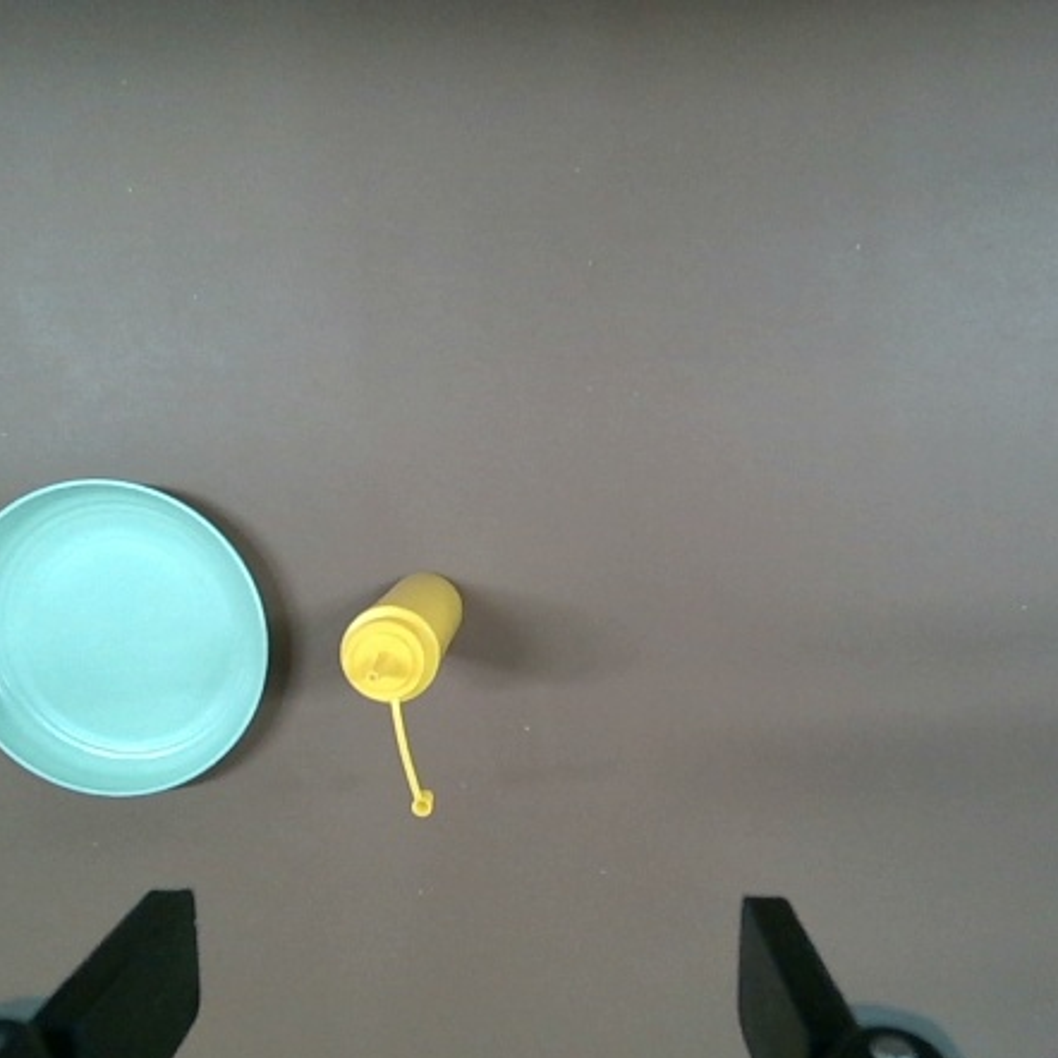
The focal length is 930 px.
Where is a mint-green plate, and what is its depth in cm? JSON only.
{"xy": [108, 645], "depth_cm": 58.5}
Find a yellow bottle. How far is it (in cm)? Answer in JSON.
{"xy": [396, 645], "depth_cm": 43.2}
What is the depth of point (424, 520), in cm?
57.2
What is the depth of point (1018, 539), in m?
0.565
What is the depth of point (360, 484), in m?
0.570
